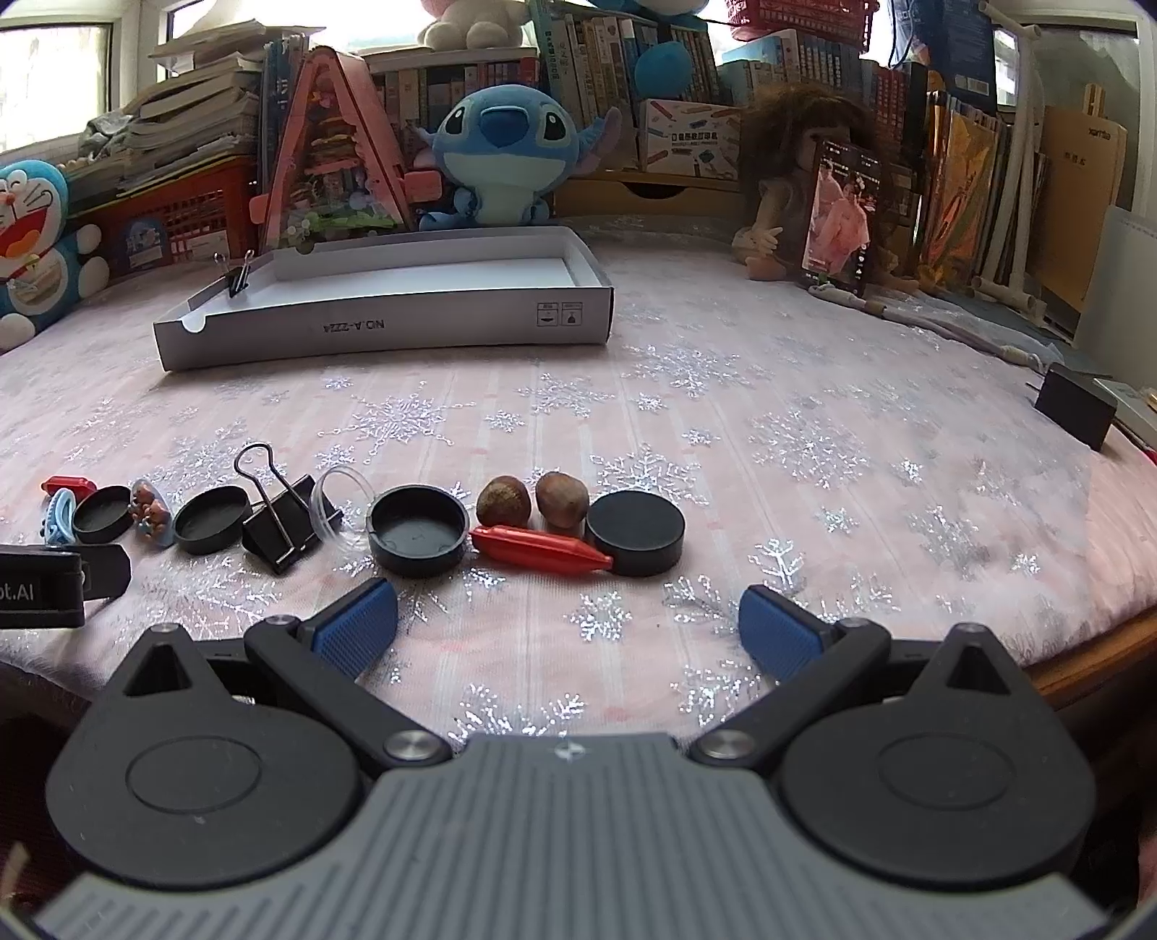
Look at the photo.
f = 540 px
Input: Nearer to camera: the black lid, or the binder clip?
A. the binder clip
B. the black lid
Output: B
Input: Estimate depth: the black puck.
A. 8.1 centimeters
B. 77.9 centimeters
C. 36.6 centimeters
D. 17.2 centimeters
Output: D
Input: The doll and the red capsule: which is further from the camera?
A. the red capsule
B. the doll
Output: B
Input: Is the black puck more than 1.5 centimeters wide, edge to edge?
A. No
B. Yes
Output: B
